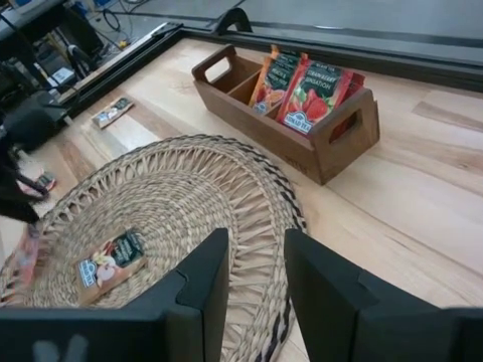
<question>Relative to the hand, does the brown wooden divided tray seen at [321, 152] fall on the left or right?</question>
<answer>With the gripper as reference, the brown wooden divided tray sits to the right.</answer>
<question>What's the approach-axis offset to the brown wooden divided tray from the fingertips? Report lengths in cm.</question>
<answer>The brown wooden divided tray lies ahead of the gripper tips, along the gripper axis, by 18.0 cm.</answer>
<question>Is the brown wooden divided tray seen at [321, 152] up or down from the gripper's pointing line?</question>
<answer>In the gripper's frame, pointing straight at the brown wooden divided tray seen at [321, 152] requires the gripper to move down.</answer>
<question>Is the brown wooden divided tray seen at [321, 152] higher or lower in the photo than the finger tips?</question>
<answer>In the photo, the brown wooden divided tray seen at [321, 152] appears higher than the finger tips.</answer>
